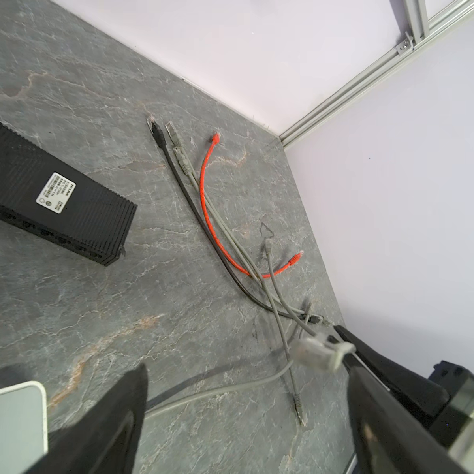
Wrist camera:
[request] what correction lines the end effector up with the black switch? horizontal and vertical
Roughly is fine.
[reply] Shift 177 millimetres left and 14 millimetres up.
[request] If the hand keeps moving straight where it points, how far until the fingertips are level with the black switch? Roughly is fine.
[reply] Roughly 158 millimetres.
